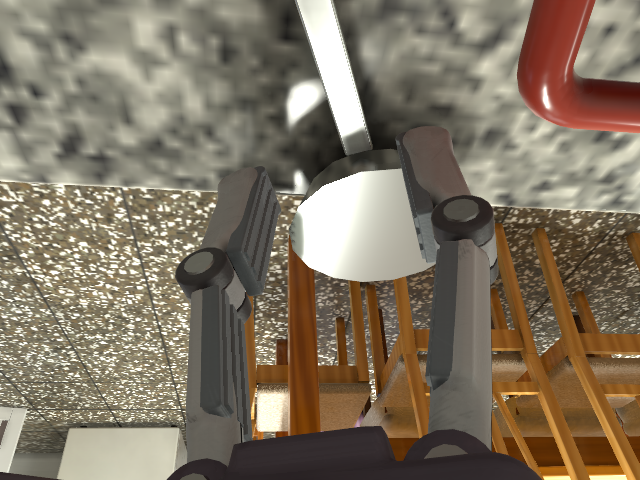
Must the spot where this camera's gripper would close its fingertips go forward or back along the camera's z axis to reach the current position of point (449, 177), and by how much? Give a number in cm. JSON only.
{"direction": "back", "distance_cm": 1.8}

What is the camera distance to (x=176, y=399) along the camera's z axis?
2.863 meters

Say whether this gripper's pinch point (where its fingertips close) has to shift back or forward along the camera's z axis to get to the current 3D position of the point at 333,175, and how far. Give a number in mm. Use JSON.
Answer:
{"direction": "forward", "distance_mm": 86}

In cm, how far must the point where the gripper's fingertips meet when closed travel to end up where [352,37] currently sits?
9.1

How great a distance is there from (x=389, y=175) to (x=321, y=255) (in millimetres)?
61

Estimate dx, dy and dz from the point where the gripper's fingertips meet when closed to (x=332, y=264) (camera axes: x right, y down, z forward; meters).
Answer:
(0.002, 0.021, 0.128)

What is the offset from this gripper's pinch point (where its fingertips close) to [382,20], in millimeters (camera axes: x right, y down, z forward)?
(19, -71, 57)

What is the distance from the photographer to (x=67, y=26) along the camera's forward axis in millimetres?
183

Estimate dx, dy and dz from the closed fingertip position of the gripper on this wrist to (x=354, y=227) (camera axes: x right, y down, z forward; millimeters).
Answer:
(12, 3, 105)

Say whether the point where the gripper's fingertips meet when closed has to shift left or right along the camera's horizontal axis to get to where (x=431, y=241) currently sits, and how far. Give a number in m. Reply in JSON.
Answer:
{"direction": "right", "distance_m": 0.020}

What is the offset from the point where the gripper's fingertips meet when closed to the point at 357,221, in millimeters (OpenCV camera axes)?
(13, 1, 102)

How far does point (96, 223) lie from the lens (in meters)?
1.622

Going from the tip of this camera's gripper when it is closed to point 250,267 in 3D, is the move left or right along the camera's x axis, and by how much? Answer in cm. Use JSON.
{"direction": "left", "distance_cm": 2.0}

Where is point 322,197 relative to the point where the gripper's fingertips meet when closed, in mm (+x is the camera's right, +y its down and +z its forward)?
(-3, -9, 88)

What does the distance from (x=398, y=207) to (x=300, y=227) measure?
0.045 meters

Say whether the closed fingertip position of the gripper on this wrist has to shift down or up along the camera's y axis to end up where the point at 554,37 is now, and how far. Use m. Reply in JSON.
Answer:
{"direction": "up", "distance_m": 0.025}

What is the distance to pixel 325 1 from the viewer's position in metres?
0.164

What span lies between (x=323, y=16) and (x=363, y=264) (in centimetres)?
12.6

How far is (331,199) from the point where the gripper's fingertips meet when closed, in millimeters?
90

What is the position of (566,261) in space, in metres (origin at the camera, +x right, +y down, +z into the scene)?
(0.913, 0.080, 1.906)
